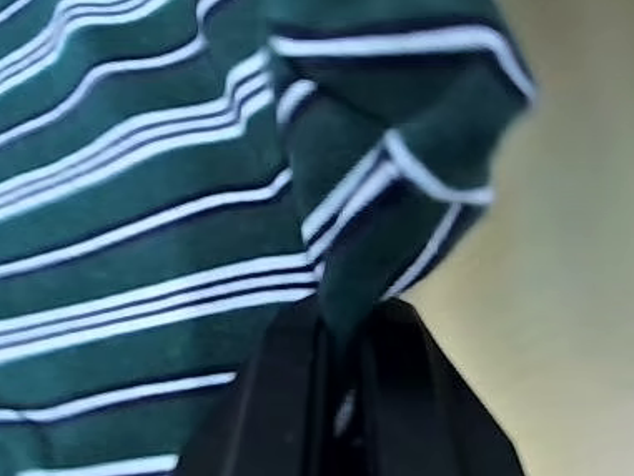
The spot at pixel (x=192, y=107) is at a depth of 158 millimeters.
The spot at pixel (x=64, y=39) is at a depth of 175 millimeters.
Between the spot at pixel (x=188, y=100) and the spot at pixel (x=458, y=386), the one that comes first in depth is the spot at pixel (x=458, y=386).
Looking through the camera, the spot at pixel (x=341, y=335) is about 74 millimeters away.
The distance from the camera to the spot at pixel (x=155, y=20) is 170 millimeters.
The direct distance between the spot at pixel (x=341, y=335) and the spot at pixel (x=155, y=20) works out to 139 millimeters.
